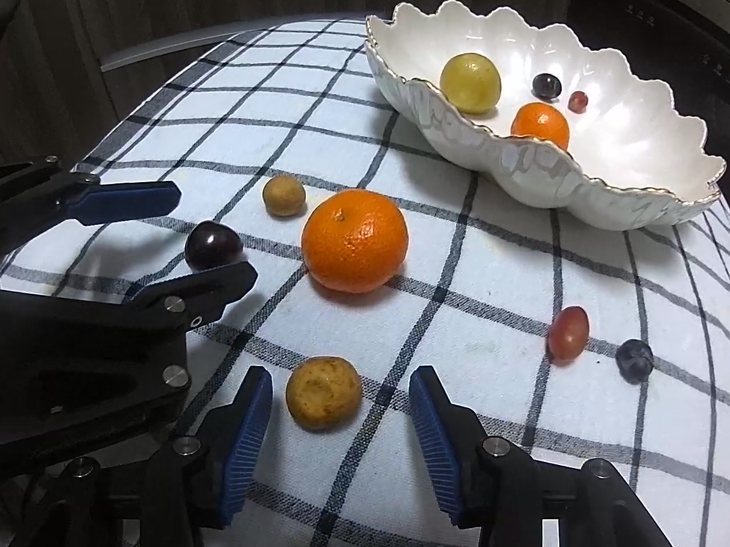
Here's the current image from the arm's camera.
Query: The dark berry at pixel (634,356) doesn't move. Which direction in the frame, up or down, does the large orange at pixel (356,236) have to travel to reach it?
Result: down
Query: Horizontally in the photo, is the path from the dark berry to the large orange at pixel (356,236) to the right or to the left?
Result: left
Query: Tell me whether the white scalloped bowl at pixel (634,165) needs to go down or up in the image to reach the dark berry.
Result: down
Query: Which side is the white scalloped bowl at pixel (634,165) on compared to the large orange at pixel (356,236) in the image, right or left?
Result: right
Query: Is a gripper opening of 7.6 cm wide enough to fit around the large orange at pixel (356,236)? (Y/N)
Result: Y
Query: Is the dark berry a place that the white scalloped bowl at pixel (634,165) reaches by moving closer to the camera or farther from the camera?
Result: closer
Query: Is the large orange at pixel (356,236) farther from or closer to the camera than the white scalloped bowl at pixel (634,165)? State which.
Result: closer
